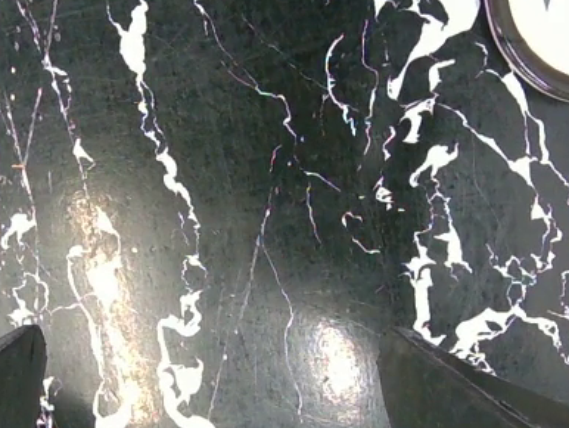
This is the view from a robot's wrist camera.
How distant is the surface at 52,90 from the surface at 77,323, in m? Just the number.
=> 0.110
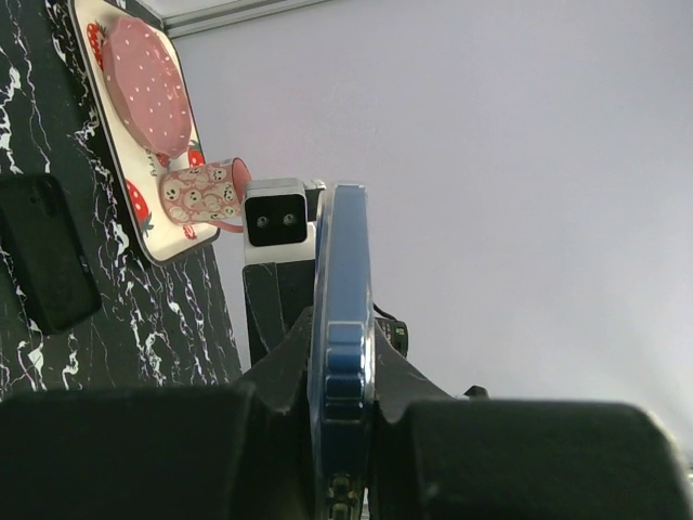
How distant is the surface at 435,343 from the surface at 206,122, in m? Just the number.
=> 0.634
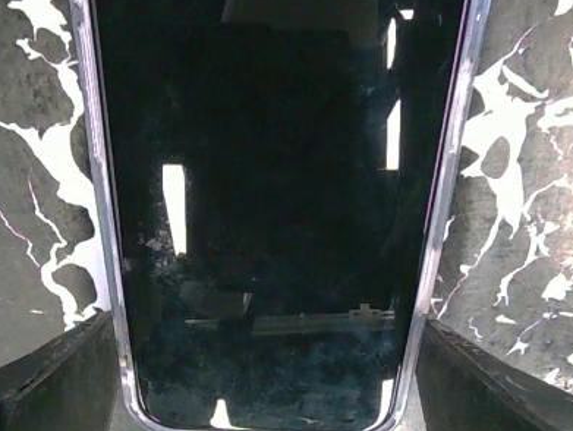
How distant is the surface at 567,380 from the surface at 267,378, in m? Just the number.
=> 0.086
